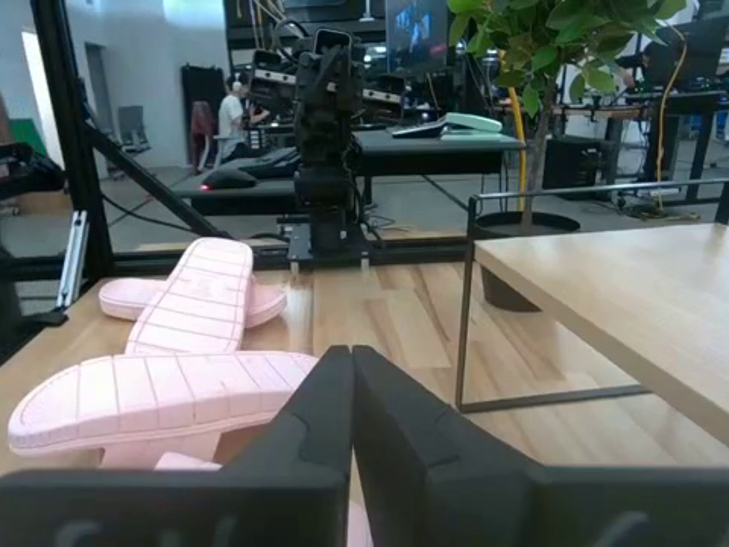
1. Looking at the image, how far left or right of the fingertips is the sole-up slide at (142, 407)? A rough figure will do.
Left 12 cm
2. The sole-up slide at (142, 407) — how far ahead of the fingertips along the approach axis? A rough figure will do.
18 cm
